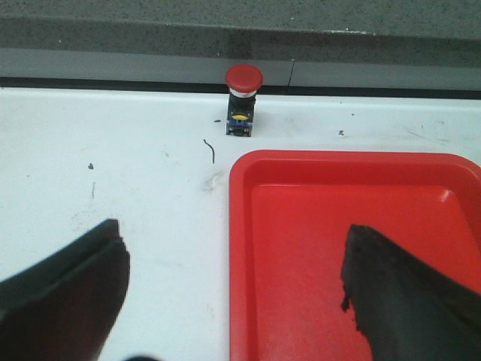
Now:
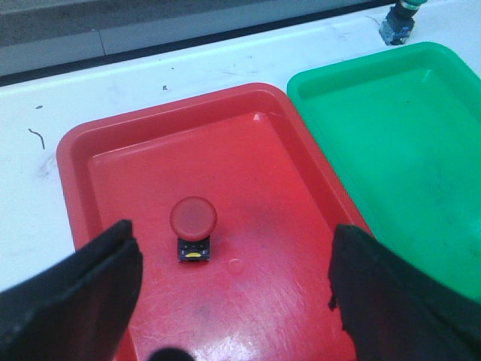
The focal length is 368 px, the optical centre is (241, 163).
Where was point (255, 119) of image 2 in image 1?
[443, 196]
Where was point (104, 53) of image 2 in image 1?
[288, 83]
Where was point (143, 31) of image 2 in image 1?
[336, 71]
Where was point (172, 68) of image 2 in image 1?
[352, 114]
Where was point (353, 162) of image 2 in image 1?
out of view
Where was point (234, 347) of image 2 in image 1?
out of view
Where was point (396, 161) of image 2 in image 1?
out of view
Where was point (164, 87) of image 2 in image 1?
[341, 132]
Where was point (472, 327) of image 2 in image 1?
on the gripper
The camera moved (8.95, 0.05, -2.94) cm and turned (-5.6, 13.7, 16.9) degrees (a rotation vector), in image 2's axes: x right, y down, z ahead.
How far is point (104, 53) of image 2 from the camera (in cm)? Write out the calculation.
Match in image 1: (288, 83)
Lens distortion: small
Corrected for the turn = (288, 83) rotated by (5.6, -13.7, -16.9) degrees = (169, 47)
Disparity in x = 169 - 104 = 65 px
Pixels from centre = 169 - 241 = -72 px
Depth = (focal length * move right - pixels from centre * move ahead) / disparity = (368 * 8.95 - (-72) * (-2.94)) / 65 = (3293.6 - 211.68) / 65 = 3081.92 / 65 = 47.4 cm
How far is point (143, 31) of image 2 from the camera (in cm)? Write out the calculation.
Match in image 1: (336, 71)
Lens distortion: small
Corrected for the turn = (336, 71) rotated by (5.6, -13.7, -16.9) degrees = (213, 23)
Disparity in x = 213 - 143 = 70 px
Pixels from centre = 213 - 241 = -28 px
Depth = (focal length * move right - pixels from centre * move ahead) / disparity = (368 * 8.95 - (-28) * (-2.94)) / 70 = (3293.6 - 82.32) / 70 = 3211.28 / 70 = 45.9 cm
